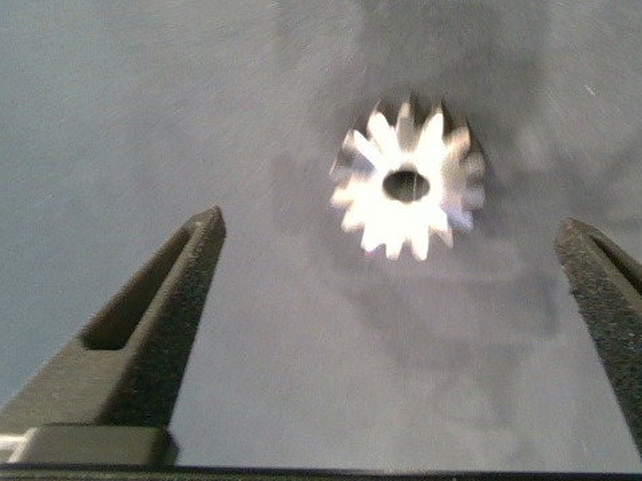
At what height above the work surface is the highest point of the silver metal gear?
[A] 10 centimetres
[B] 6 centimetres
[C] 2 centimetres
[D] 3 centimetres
D
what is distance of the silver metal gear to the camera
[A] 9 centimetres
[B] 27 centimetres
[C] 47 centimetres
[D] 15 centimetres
D
